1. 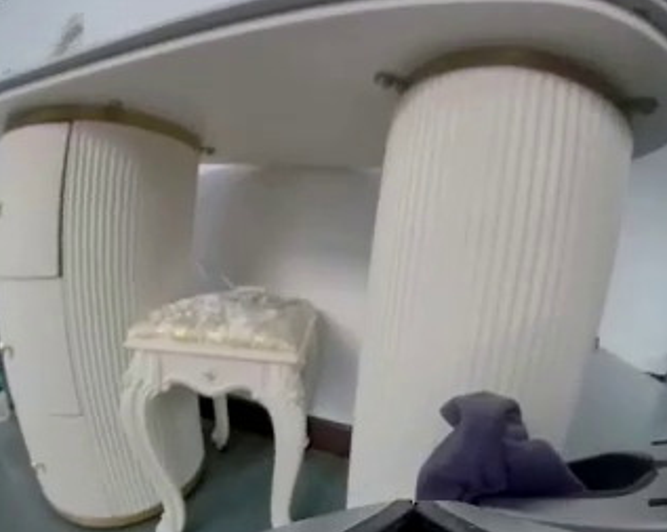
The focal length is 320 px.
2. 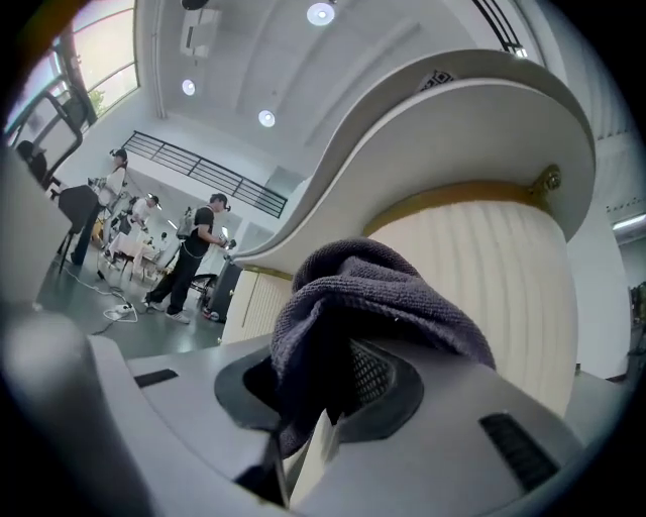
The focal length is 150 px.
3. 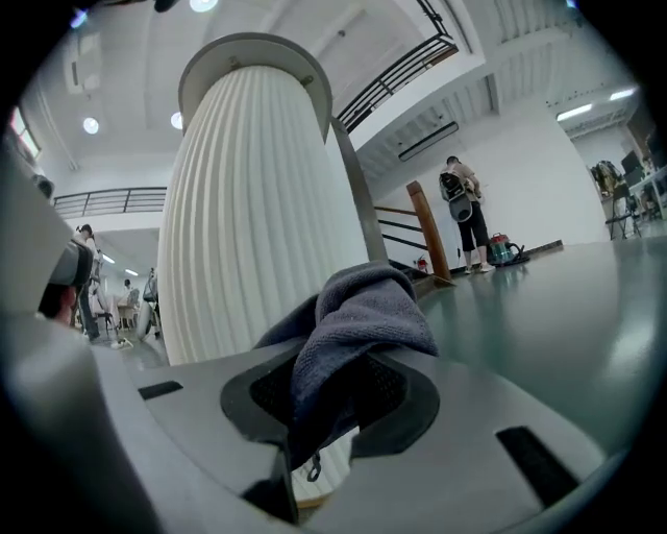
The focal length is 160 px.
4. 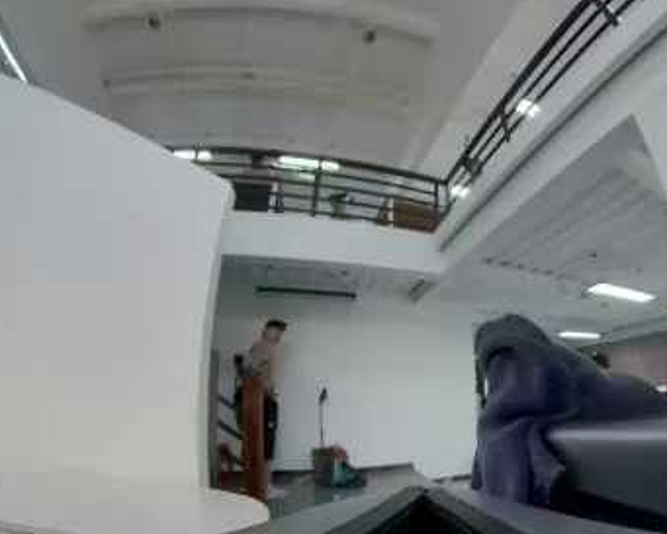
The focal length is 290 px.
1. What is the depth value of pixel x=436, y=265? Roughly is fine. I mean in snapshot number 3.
159 centimetres
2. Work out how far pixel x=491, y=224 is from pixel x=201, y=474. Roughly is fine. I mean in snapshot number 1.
80 centimetres
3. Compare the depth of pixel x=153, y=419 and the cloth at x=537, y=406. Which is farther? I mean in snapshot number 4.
Pixel x=153, y=419
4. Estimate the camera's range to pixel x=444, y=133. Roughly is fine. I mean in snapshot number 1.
27 centimetres
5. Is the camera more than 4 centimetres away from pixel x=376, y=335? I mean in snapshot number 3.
Yes
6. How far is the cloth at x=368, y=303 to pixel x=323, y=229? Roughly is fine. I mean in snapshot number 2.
15 centimetres
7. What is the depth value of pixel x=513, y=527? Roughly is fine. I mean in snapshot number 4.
5 centimetres
